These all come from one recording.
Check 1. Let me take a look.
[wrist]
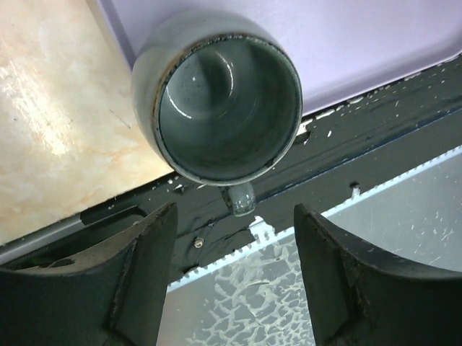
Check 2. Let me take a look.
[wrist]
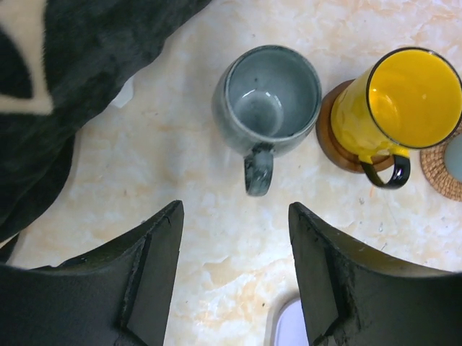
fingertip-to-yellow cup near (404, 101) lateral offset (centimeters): right: 17.4
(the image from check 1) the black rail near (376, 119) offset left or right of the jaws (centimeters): right: 14.0
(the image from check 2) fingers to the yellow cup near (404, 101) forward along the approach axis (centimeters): 16.5
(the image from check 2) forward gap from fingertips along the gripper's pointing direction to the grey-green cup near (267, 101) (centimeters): 17.1
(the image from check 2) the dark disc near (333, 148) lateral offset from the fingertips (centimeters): right: 10.8
